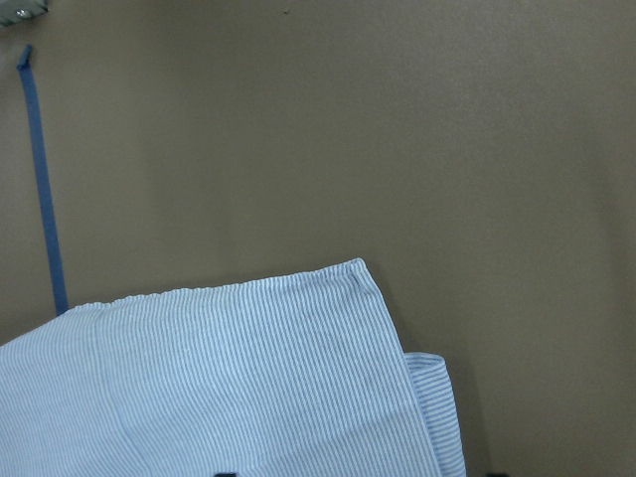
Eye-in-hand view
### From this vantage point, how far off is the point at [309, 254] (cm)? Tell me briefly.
The distance between the lens and the point at [309, 254] is 26.5 centimetres.

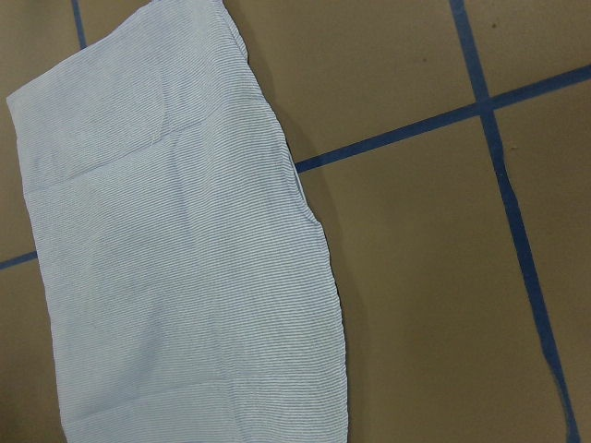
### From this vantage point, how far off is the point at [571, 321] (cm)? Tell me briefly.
The distance between the lens and the point at [571, 321] is 31.1 centimetres.

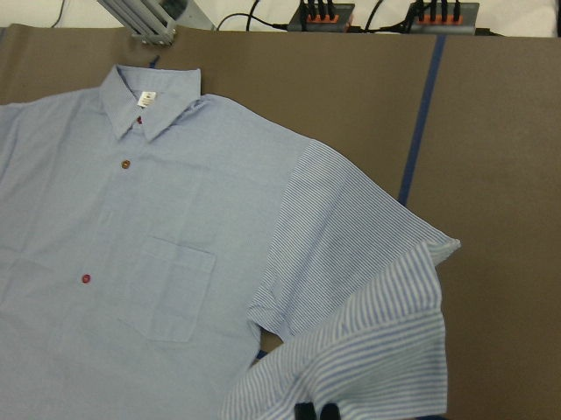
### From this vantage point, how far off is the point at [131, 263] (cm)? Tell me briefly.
The distance between the lens and the point at [131, 263] is 53.6 centimetres.

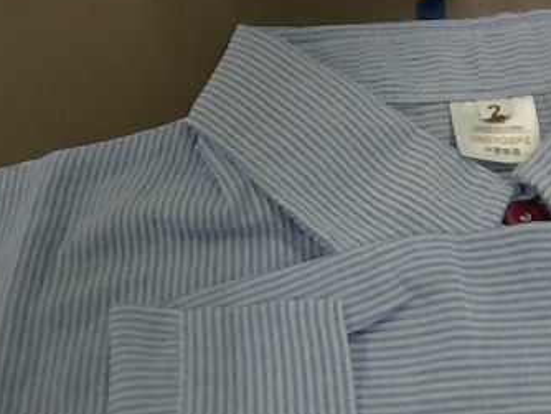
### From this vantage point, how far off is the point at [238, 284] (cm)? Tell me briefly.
The distance between the lens and the point at [238, 284] is 21.3 centimetres.

